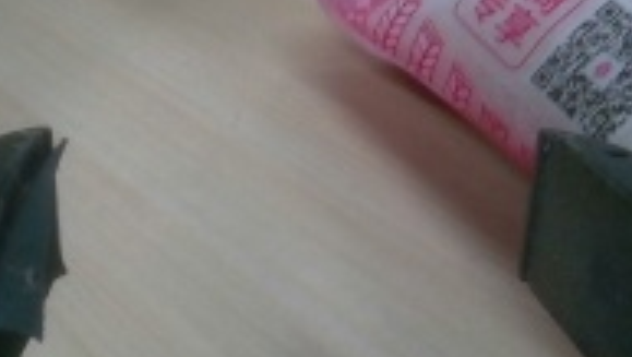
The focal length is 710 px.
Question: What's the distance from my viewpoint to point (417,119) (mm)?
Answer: Point (417,119) sits about 189 millimetres away.

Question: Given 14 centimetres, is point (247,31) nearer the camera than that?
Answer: no

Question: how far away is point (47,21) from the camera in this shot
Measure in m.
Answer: Roughly 0.214 metres.

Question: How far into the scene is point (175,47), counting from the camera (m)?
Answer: About 0.206 metres.

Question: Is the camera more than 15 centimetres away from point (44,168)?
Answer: no

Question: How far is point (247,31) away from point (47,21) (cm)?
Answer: approx 6.5 centimetres

